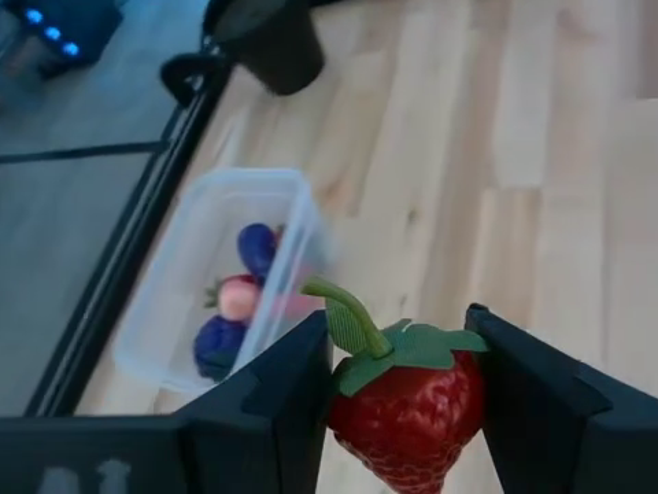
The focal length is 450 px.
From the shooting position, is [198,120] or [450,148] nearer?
[450,148]

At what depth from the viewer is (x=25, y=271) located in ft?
7.53

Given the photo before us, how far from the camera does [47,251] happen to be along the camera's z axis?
2290 mm

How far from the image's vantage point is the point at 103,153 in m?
2.52

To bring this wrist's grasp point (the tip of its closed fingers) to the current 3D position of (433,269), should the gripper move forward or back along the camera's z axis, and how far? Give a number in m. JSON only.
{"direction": "forward", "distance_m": 0.232}

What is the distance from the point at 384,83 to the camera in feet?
1.52

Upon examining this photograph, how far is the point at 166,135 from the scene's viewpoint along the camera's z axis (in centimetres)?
230.1

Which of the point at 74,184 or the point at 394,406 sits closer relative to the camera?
the point at 394,406

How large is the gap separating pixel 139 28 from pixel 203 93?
306.8 centimetres

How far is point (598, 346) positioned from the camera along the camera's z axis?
265 mm

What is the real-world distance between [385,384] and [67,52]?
12.136 feet

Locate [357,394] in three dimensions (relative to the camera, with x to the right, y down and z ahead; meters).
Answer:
(0.006, 0.029, 0.086)

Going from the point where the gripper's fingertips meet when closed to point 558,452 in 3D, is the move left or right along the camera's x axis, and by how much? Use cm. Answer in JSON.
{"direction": "right", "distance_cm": 1.6}

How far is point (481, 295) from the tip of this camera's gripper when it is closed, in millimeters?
226

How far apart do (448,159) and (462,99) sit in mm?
69

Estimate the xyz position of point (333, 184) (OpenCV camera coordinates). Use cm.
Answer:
(0.5, -6.0, 43.0)

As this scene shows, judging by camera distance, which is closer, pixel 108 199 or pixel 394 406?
pixel 394 406

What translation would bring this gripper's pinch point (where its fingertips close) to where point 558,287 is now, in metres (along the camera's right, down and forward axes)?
(0.140, 0.007, 0.184)

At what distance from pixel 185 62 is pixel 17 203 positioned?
2629 millimetres

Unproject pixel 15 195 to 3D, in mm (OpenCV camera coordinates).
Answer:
(-1850, -304, 2725)

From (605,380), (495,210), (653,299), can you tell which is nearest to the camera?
(605,380)

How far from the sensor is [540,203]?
1.070 feet

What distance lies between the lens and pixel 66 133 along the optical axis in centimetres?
282.4

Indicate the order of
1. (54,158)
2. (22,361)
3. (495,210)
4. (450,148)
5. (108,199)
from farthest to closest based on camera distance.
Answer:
(54,158), (108,199), (22,361), (450,148), (495,210)

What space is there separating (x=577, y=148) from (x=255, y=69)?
1.127 feet

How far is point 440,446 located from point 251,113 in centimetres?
51.7

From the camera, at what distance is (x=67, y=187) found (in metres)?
2.50
